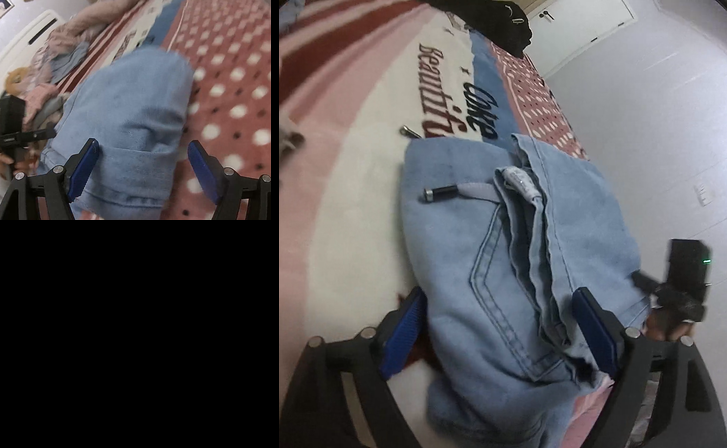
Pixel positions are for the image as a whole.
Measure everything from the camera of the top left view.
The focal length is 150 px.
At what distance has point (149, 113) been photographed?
0.415ft

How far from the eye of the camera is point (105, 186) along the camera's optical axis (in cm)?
10.9

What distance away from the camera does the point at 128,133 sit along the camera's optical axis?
125 mm

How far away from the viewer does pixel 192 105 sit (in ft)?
0.590

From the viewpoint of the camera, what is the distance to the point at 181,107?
0.135m

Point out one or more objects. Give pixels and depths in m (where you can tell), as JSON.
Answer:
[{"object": "plush toy", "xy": [15, 82]}, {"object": "pink polka-dot blanket", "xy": [251, 107], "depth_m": 0.128}]

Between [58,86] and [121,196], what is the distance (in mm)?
660

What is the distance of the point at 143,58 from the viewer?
0.567 feet

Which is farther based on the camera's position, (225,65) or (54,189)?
(225,65)

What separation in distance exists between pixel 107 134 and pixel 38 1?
234.2 centimetres

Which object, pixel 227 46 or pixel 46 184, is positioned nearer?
pixel 46 184

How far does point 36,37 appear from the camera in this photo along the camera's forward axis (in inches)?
51.35

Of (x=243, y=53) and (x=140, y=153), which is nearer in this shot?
(x=140, y=153)

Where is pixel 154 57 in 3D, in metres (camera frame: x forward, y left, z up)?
(0.169, -0.023, 0.064)

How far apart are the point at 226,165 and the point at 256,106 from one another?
77 mm

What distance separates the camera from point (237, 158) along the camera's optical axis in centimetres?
11.3

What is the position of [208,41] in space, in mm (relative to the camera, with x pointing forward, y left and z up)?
(229, -138, 130)

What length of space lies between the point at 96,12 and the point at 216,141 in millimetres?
994
